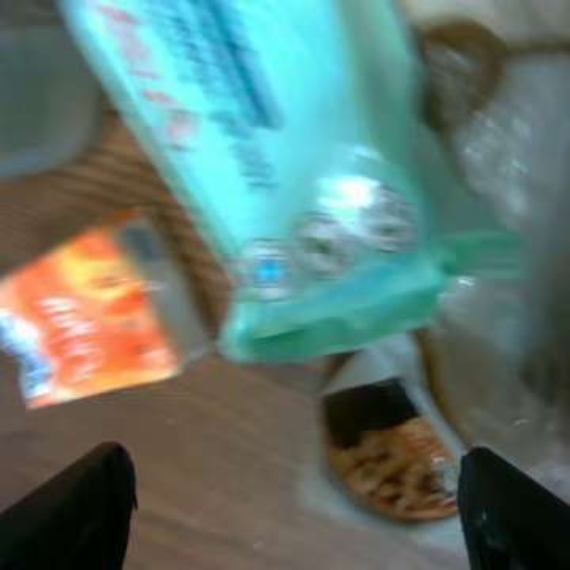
Could a parallel gripper set to 2 centimeters close around the small orange packet seen at <87, 315>? (Y/N)
N.
Which would the camera see as farther away: the small orange packet seen at <87, 315> or the teal wipes packet seen at <266, 87>?
My answer is the small orange packet.
